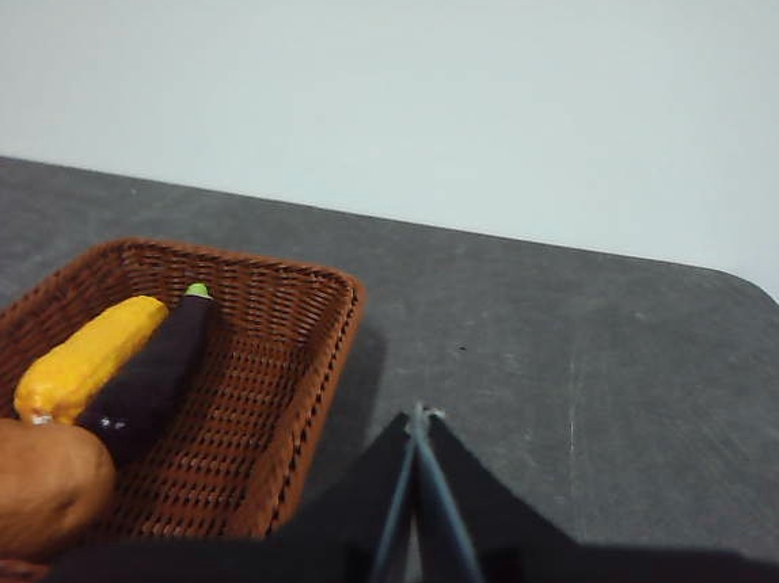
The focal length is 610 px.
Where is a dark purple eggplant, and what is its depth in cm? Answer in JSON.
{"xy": [133, 407], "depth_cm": 31.3}
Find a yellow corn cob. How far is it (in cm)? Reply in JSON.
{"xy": [61, 383], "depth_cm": 32.0}
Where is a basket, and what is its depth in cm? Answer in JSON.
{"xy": [224, 475], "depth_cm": 33.5}
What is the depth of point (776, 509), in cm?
40.3
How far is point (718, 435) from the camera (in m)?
0.464
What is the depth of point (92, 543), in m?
0.287
